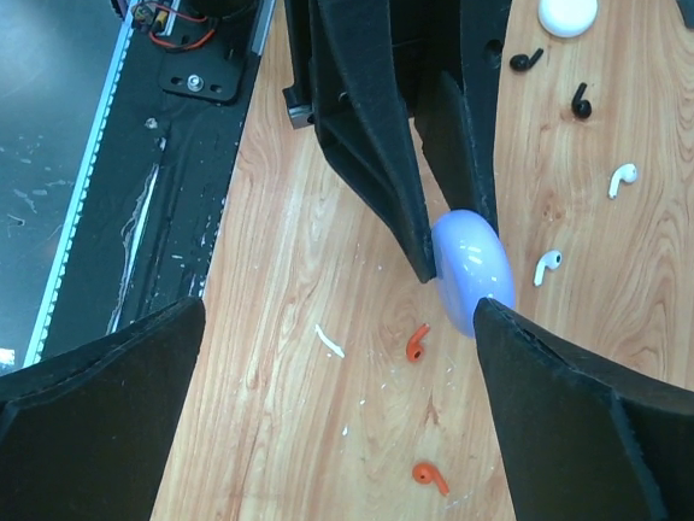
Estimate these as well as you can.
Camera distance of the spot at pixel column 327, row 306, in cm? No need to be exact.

39 cm

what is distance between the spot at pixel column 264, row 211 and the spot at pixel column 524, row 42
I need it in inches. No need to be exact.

11 in

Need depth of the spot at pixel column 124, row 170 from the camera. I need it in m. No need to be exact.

0.40 m

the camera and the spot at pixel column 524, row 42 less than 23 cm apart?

No

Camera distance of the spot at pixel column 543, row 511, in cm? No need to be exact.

10 cm

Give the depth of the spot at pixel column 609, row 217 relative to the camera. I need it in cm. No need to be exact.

39 cm

